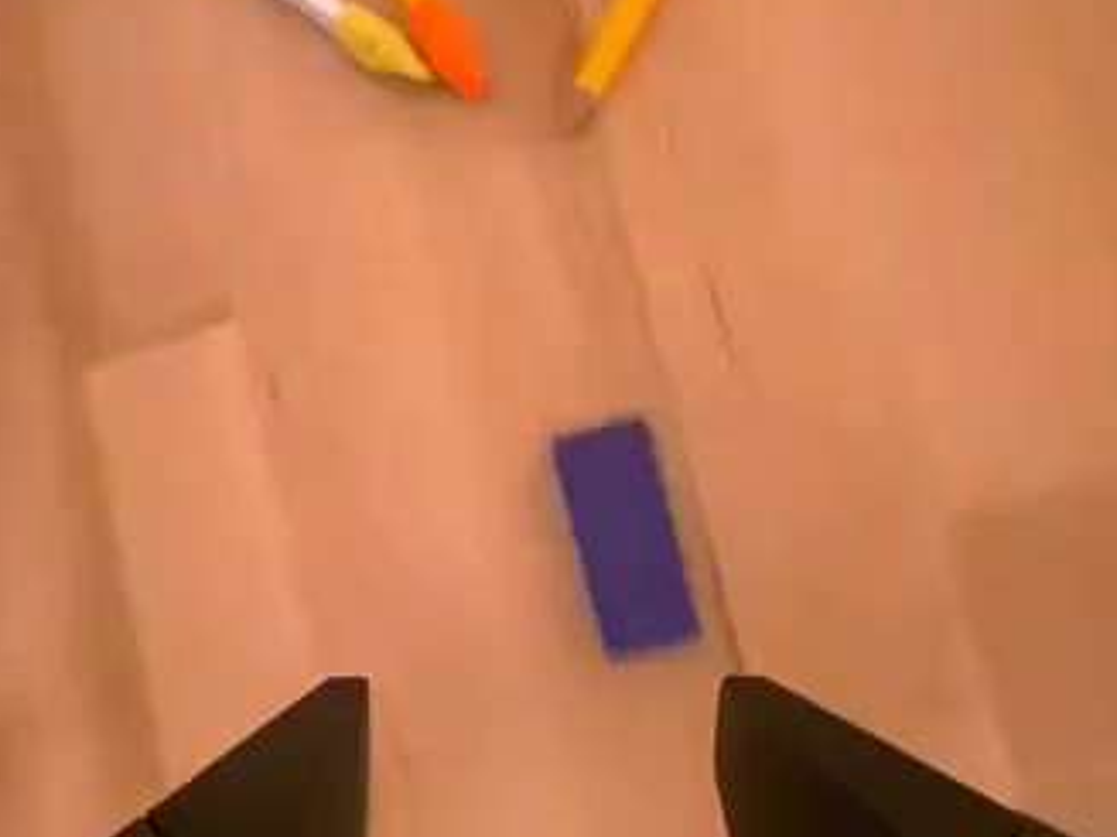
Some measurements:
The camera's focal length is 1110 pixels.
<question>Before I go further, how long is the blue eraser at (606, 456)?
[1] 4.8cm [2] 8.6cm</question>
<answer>[1] 4.8cm</answer>
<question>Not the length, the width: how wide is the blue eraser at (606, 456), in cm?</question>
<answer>1.9cm.</answer>
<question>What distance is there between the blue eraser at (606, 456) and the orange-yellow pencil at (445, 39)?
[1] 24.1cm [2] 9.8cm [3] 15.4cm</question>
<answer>[2] 9.8cm</answer>
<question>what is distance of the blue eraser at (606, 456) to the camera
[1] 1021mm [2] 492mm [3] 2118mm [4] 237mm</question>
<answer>[4] 237mm</answer>
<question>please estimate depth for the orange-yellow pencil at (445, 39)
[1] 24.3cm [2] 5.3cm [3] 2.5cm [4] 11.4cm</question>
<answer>[1] 24.3cm</answer>
